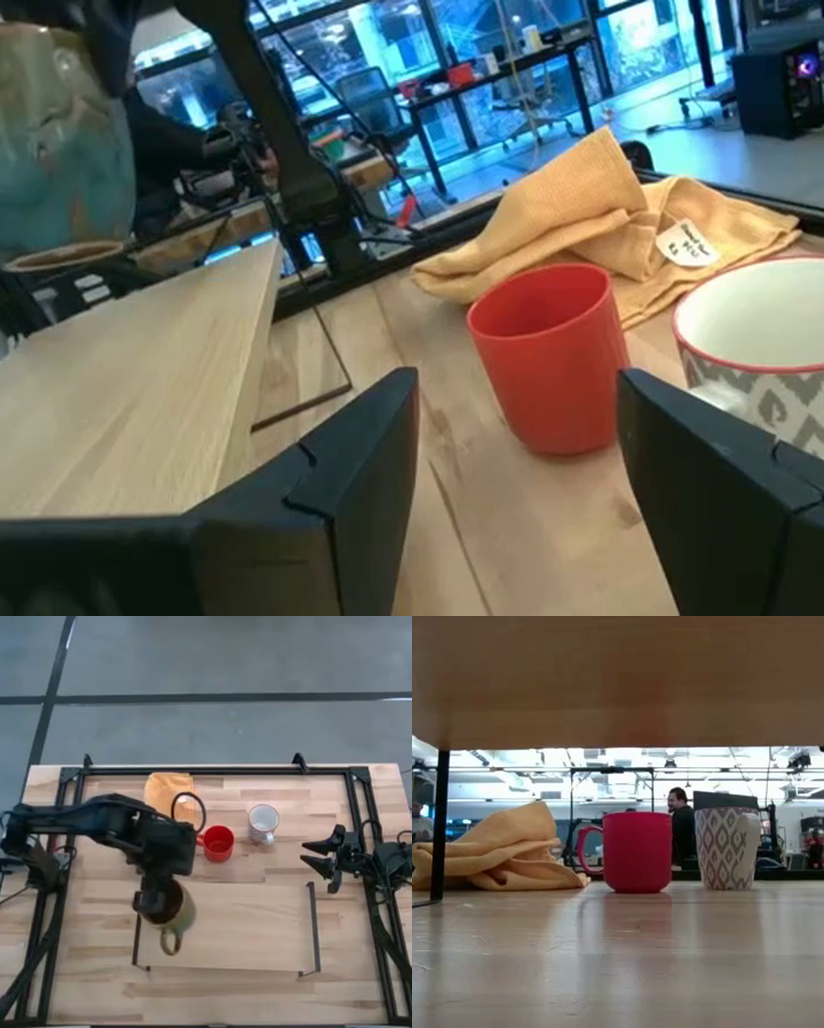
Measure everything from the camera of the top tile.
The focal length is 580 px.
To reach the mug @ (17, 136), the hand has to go left.
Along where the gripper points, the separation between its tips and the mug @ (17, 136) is 209 millimeters.
